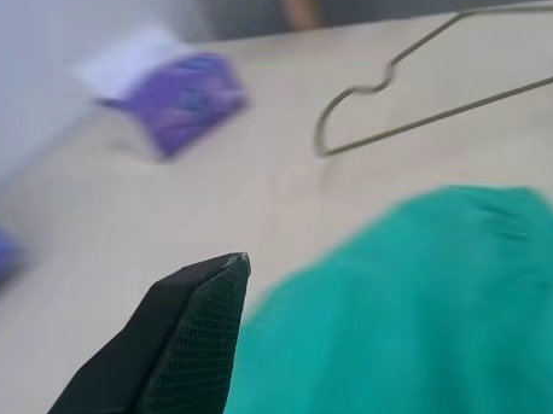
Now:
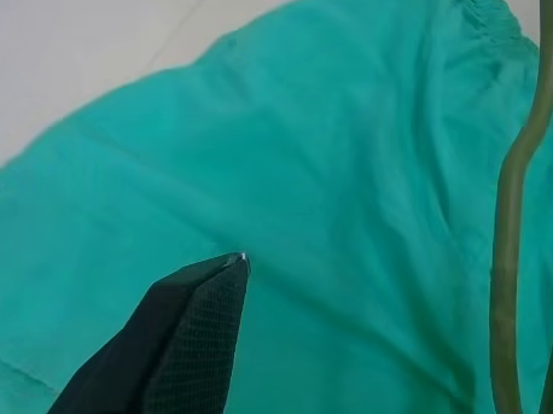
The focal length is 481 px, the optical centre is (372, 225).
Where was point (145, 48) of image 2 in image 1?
hidden
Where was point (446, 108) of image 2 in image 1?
[492, 359]
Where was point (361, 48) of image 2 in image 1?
[402, 296]
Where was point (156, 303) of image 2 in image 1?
on the gripper
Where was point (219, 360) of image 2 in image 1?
on the gripper
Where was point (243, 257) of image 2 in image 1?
on the gripper
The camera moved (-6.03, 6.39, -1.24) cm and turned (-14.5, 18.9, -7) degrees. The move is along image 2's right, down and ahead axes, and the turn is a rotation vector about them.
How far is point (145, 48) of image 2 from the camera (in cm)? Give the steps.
Same point in image 1: hidden, so can't triangulate
Estimated depth ≈ 27.9 cm
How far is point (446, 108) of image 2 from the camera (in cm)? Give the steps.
Same point in image 1: (492, 359)
Lens distortion: small
Without the rotation = (492, 359) rotated by (14.5, -18.9, 7) degrees = (320, 235)
Disparity in y = 235 − 108 = 127 px
Pixels from centre = 235 − 225 = 10 px
Depth = (focal length × move down − pixels from centre × move ahead) ÷ disparity = (481 × 6.39 − 10 × (-1.24)) ÷ 127 = (3073.59 − (-12.4)) ÷ 127 = 3085.99 ÷ 127 = 24.3 cm
